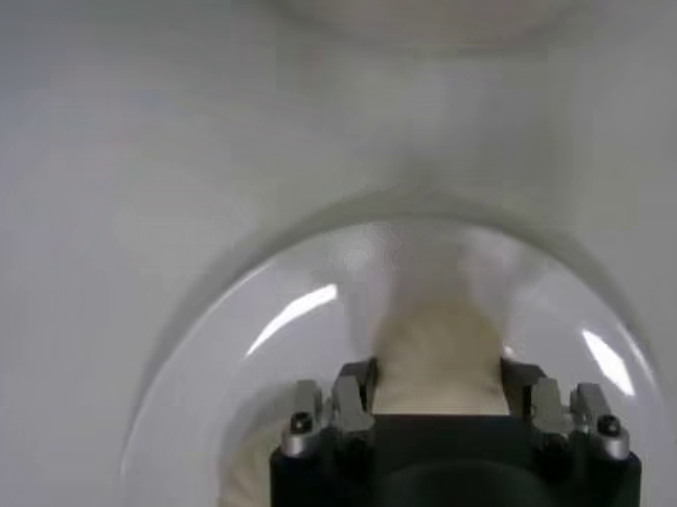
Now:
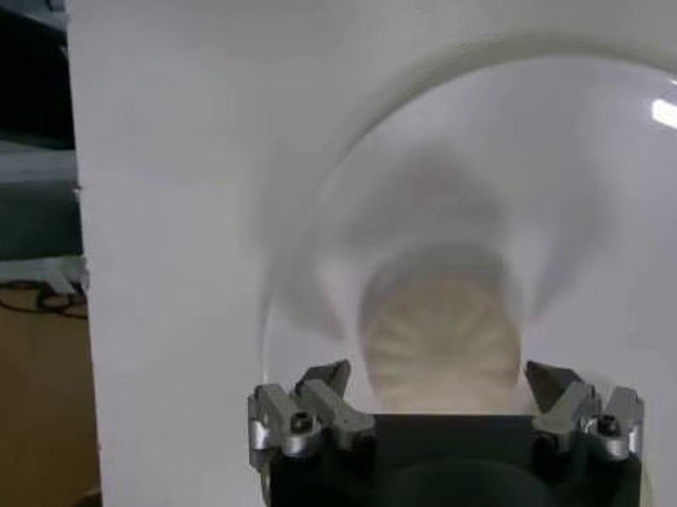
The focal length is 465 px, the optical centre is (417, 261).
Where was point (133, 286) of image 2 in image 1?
[2, 429]
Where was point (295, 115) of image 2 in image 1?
[167, 264]
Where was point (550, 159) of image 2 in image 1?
[398, 302]
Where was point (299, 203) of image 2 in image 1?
[169, 344]
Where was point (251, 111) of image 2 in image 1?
[126, 260]
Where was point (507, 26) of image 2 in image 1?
[362, 181]
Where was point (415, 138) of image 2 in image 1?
[269, 290]
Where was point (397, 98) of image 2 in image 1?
[262, 247]
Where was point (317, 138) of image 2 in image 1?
[188, 284]
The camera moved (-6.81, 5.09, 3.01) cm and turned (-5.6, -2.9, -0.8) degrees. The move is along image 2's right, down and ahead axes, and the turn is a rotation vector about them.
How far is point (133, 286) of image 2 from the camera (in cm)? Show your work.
Match in image 1: (2, 429)
Lens distortion: small
Corrected for the turn = (2, 429) rotated by (5.6, 2.9, 0.8) degrees = (51, 368)
Parallax in x = 51 − 133 = -82 px
Pixels from centre = 51 − 417 = -366 px
Depth = (focal length × move right − pixels from centre × move ahead) ÷ parallax = (465 × (-6.81) − (-366) × 3.01) ÷ (-82) = (-3166.65 − (-1101.66)) ÷ (-82) = -2064.99 ÷ (-82) = 25.2 cm
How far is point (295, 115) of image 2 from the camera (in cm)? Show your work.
Match in image 1: (167, 264)
Lens distortion: small
Corrected for the turn = (167, 264) rotated by (5.6, 2.9, 0.8) degrees = (196, 216)
Parallax in y = 216 − 115 = 101 px
Pixels from centre = 216 − 261 = -45 px
Depth = (focal length × move down − pixels from centre × move ahead) ÷ parallax = (465 × 5.09 − (-45) × 3.01) ÷ 101 = (2366.85 − (-135.45)) ÷ 101 = 2502.3 ÷ 101 = 24.8 cm
